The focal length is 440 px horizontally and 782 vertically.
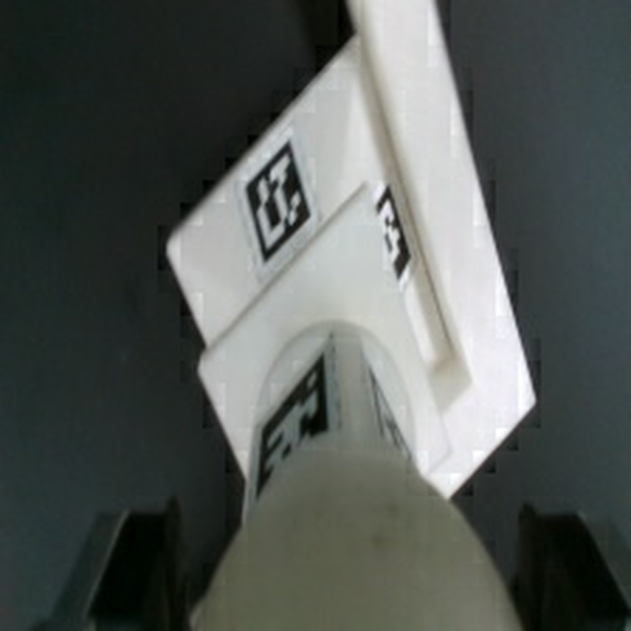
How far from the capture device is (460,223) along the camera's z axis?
0.532ft

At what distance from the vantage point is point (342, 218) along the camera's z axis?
0.408ft

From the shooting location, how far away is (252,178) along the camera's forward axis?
0.171 metres

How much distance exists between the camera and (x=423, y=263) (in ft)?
0.591

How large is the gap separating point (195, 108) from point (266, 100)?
28mm

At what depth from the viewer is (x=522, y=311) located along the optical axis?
0.663 ft

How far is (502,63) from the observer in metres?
0.183

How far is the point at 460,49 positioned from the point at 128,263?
0.473 ft

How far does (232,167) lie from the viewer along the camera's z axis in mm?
181

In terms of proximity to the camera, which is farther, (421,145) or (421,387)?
(421,145)

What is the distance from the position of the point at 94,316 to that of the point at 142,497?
0.165 ft

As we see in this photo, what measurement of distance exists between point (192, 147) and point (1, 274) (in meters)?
0.083

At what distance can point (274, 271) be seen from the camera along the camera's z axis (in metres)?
0.163

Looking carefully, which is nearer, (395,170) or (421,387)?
(421,387)

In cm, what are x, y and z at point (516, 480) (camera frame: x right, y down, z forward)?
(9.5, 4.6, 21.6)

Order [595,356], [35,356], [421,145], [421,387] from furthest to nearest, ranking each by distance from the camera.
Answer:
[595,356]
[35,356]
[421,145]
[421,387]

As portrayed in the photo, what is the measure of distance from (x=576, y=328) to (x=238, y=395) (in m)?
0.161

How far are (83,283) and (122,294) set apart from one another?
0.61 inches

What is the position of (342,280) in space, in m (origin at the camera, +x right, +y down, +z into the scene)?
(0.006, -0.005, 0.127)

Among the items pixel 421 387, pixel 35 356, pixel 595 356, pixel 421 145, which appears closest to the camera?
pixel 421 387

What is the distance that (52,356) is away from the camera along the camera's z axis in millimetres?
186

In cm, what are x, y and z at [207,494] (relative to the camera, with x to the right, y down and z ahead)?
(-5.2, 4.7, 20.4)

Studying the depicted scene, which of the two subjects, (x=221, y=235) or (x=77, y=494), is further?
(x=77, y=494)
